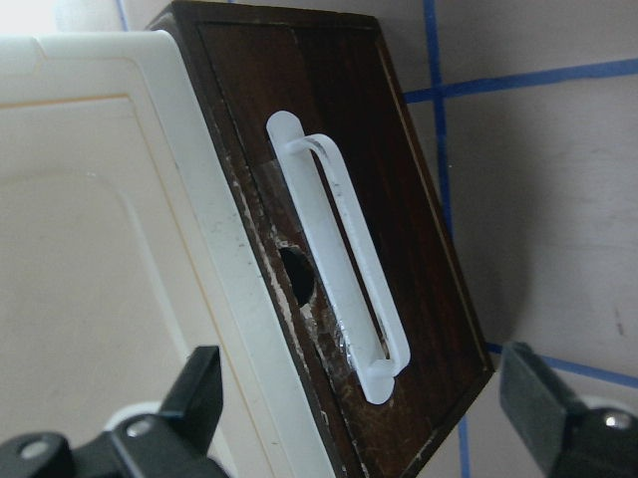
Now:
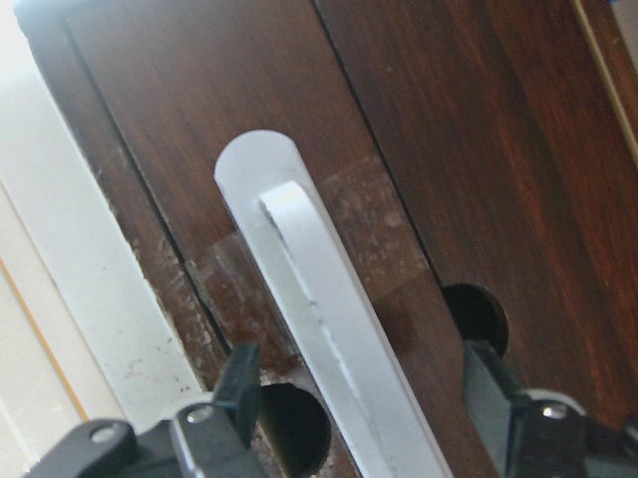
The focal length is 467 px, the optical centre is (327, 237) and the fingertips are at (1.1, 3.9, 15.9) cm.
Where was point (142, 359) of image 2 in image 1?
[220, 222]
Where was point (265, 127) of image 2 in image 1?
[287, 110]
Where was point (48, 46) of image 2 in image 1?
[189, 35]
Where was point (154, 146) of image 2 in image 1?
[237, 104]
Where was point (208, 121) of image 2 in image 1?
[261, 100]
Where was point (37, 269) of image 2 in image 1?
[168, 155]
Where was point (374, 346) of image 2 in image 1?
[359, 210]
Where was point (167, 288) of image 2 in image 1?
[243, 180]
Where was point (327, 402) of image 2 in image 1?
[315, 259]
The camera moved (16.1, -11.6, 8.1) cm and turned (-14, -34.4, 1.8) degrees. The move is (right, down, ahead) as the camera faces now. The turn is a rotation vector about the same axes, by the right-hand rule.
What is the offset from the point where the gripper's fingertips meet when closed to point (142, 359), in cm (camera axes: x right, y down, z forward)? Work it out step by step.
Same point in image 1: (220, 222)
Lens distortion: small
Corrected for the turn = (220, 222) rotated by (14, 34.4, -1.8) degrees = (511, 96)
Parallax in x = 511 - 142 = 369 px
Pixels from centre = 511 - 327 = 184 px
Depth = (focal length × move right - pixels from centre × move ahead) / parallax = (467 × 16.1 - 184 × 8.1) / 369 = (7518.7 - 1490.4) / 369 = 6028.3 / 369 = 16.3 cm
Right of the camera = (x - centre x) × depth / focal length = (142 - 327) × 16.3 / 467 = -6.5 cm
Down from the camera = (y - centre y) × depth / focal length = (359 - 237) × 16.3 / 467 = 4.3 cm
From the fingertips = (right, down, depth) - fingertips = (-6.5, 4.3, 16.3) - (1.1, 3.9, 15.9) = (-7.6, 0.4, 0.4) cm
If I closed now, would that point be between the fingertips? no
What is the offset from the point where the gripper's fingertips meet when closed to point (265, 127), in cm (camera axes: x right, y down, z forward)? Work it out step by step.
Same point in image 1: (287, 110)
Lens distortion: small
Corrected for the turn = (287, 110) rotated by (14, 34.4, -1.8) degrees = (599, -63)
Parallax in x = 599 - 265 = 334 px
Pixels from centre = 599 - 327 = 272 px
Depth = (focal length × move right - pixels from centre × move ahead) / parallax = (467 × 16.1 - 272 × 8.1) / 334 = (7518.7 - 2203.2) / 334 = 5315.5 / 334 = 15.9 cm
Right of the camera = (x - centre x) × depth / focal length = (265 - 327) × 15.9 / 467 = -2.1 cm
Down from the camera = (y - centre y) × depth / focal length = (127 - 237) × 15.9 / 467 = -3.7 cm
From the fingertips = (right, down, depth) - fingertips = (-2.1, -3.7, 15.9) - (1.1, 3.9, 15.9) = (-3.2, -7.6, 0.0) cm
If I closed now, would that point be between the fingertips? no
